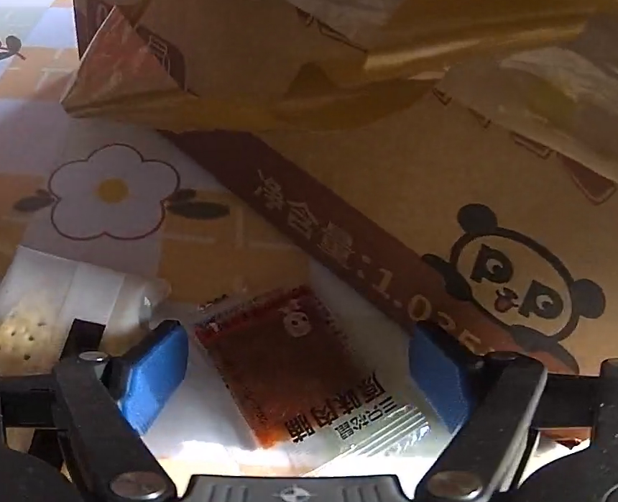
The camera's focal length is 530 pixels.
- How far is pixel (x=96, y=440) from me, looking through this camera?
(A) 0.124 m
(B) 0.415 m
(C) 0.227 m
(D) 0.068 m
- (D)
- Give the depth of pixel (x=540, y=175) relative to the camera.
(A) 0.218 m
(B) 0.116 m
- (B)
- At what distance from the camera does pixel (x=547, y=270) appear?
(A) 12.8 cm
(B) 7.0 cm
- (A)
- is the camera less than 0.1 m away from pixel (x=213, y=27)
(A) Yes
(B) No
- (B)
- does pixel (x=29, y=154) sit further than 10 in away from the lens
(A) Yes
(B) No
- (B)
